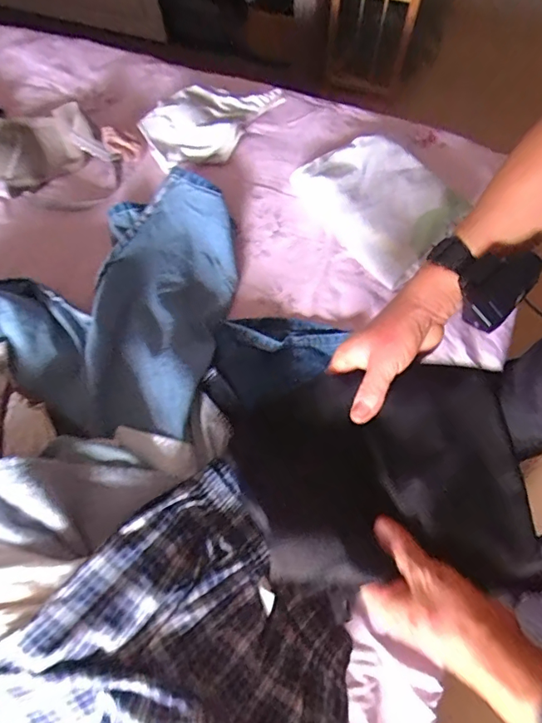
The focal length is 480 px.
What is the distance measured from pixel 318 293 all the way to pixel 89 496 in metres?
0.41

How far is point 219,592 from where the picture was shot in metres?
0.47

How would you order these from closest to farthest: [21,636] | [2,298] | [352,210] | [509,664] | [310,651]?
[509,664]
[21,636]
[310,651]
[2,298]
[352,210]

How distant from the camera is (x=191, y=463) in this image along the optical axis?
1.828ft

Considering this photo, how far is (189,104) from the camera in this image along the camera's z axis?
809 millimetres

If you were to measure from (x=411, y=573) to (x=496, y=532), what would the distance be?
0.07m

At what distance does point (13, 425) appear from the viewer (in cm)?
54.7

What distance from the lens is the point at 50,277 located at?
2.641ft

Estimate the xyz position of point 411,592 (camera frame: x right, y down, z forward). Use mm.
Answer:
(96, 158, 324)

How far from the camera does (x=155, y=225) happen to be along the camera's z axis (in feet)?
2.38

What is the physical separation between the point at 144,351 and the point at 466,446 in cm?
40.6

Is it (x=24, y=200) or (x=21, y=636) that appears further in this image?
(x=24, y=200)

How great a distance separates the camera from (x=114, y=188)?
789 millimetres

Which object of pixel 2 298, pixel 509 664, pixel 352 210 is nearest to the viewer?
pixel 509 664

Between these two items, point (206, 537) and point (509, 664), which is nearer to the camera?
point (509, 664)

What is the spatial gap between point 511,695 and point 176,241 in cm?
66.1

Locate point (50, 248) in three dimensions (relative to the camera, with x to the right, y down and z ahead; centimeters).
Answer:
(-36.0, -18.5, 77.5)

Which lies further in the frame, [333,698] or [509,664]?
[333,698]

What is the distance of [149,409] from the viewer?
582 millimetres

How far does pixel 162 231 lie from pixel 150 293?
4.45 inches

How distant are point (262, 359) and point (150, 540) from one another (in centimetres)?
27.4

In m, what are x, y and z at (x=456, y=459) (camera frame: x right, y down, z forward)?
(0.144, 0.077, 0.369)

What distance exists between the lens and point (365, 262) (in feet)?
2.35
